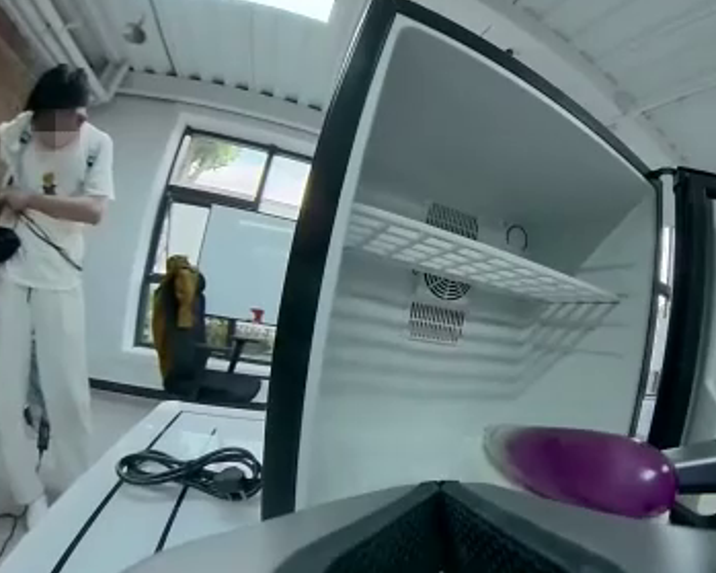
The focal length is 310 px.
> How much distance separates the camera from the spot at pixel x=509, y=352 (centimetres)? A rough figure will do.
46 cm
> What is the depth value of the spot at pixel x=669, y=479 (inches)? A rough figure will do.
3 in
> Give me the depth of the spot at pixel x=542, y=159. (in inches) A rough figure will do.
13 in
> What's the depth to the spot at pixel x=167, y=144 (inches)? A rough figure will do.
112 in
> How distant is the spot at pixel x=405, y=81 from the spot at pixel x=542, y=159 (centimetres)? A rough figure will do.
19 cm
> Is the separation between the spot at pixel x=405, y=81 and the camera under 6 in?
No
